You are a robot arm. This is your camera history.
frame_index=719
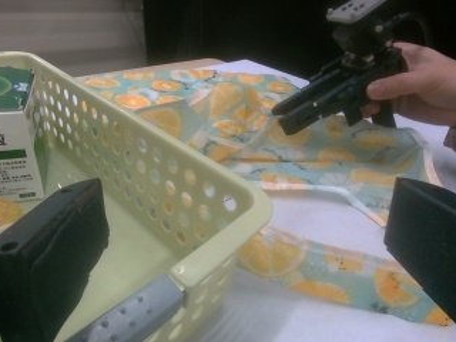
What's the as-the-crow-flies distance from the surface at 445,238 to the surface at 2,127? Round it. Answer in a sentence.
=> It's about 9 inches.
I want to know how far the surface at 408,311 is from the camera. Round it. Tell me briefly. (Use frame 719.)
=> Estimated at 8 inches.
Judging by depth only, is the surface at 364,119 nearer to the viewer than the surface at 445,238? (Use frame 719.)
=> No
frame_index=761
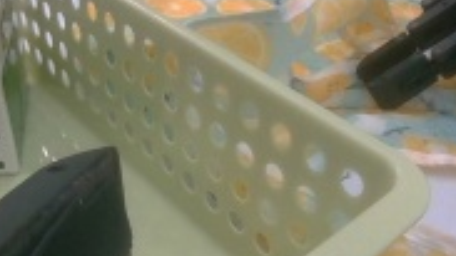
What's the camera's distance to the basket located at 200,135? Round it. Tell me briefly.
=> 8 inches from the camera.
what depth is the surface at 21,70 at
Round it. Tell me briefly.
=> About 12 inches.
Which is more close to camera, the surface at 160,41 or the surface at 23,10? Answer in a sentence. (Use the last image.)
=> The surface at 160,41 is nearer the lens.
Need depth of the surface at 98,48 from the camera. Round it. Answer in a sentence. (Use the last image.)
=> I'd estimate 10 inches.
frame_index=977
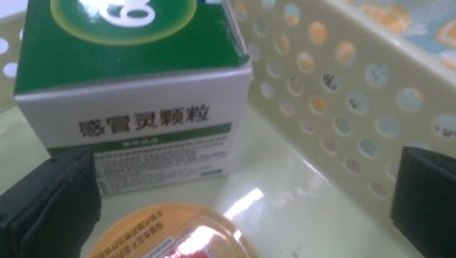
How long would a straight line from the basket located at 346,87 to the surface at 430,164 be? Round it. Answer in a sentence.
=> I'd say 3 inches.
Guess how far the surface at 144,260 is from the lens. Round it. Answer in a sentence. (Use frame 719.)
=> It's roughly 8 inches from the lens.
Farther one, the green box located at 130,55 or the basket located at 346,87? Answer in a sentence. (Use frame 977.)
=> The basket is deeper.
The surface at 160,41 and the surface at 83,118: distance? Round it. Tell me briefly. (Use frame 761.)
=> About 4 inches, straight-line.
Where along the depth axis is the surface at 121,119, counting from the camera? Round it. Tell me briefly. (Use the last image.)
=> Roughly 5 inches from the viewpoint.
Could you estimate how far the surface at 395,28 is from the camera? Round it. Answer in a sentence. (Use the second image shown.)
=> Its depth is about 16 inches.
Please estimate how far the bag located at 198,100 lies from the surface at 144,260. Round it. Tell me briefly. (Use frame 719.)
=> Approximately 8 inches.
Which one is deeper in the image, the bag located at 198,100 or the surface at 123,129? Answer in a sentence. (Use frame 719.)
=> The farther one is the bag located at 198,100.
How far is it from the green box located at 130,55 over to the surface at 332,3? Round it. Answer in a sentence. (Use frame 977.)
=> They're about 3 inches apart.
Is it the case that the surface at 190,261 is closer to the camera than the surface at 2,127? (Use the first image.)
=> Yes
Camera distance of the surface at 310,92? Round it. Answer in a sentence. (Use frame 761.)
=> I'd say 13 inches.
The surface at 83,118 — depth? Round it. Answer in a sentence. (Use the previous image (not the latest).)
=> I'd say 11 inches.
